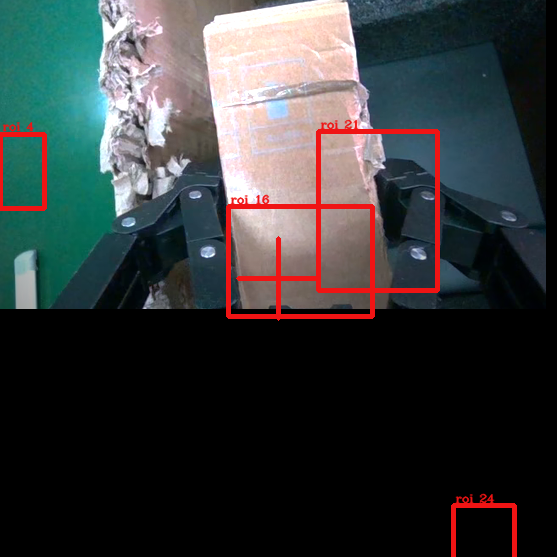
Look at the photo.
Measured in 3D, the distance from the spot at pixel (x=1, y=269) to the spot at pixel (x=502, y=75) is 602 millimetres.
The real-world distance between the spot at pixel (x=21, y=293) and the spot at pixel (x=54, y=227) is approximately 84 millimetres.
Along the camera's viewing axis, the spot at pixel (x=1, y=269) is 414 millimetres out.
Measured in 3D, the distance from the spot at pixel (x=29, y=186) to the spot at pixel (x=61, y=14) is 202 millimetres.
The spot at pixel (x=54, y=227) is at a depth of 400 millimetres.
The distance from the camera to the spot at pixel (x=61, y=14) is 418 millimetres.
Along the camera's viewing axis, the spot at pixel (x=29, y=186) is 411 millimetres out.
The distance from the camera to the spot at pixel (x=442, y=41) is 386 millimetres.
